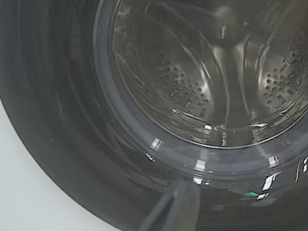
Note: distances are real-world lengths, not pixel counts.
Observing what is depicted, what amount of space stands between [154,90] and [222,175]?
0.138 m

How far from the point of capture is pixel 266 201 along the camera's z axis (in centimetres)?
47.0

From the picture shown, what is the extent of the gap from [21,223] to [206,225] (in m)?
0.247

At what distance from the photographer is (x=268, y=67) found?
47.5 centimetres

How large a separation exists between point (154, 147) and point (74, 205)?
5.19 inches

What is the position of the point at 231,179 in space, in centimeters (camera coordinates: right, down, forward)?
(9.8, 8.3, 49.1)

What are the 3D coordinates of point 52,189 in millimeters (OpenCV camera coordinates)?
(-125, 95, 536)

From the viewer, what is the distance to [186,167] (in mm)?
503

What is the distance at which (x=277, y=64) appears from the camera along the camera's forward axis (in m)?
0.470

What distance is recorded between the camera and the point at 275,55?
466mm

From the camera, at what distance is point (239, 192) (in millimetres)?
482

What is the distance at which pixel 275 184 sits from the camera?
0.475 m

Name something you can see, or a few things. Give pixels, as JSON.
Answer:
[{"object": "glass", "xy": [227, 33]}]

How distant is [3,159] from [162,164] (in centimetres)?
18.8

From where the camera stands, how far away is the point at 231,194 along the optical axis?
1.589ft
